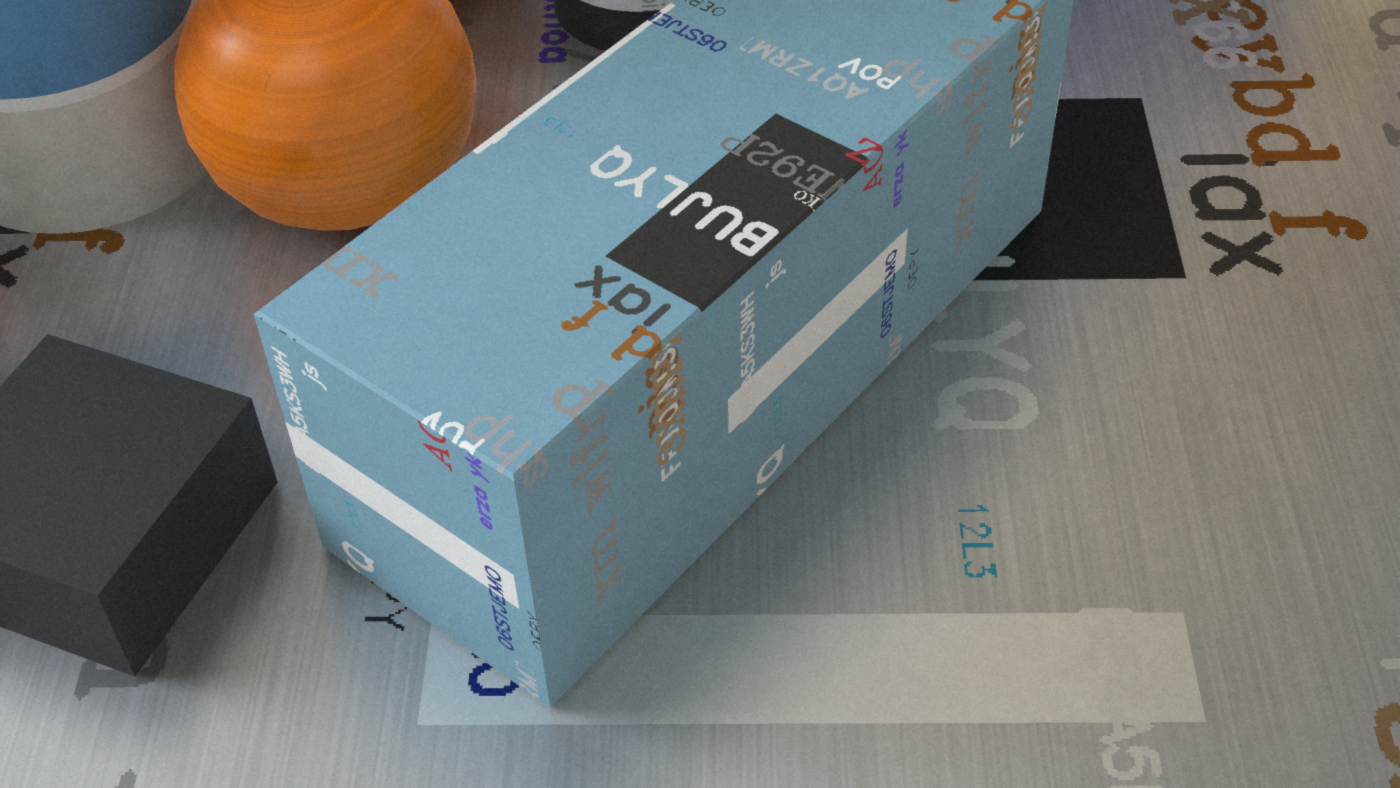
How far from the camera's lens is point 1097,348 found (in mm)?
427

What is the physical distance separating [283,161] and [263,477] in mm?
76

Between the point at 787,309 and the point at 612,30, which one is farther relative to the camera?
the point at 612,30

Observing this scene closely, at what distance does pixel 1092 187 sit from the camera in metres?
0.47

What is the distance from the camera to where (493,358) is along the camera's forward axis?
1.075 ft

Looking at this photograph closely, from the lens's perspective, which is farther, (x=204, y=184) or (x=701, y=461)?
(x=204, y=184)

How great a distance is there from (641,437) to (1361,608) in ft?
0.52

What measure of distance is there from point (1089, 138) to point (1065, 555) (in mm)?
142

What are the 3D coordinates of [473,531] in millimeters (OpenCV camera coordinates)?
(-42, 26, 333)

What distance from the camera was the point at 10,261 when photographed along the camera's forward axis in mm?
457

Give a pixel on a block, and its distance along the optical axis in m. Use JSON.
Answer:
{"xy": [117, 497], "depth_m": 0.366}

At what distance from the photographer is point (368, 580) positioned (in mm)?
386

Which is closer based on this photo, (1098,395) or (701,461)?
(701,461)

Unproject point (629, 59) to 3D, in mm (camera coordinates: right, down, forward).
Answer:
(-15, -73, 387)

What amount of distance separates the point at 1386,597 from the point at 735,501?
13.9 cm

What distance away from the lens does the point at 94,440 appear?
377 millimetres

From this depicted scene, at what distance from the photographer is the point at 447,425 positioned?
0.32 meters

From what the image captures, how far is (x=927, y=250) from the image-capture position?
0.41 meters
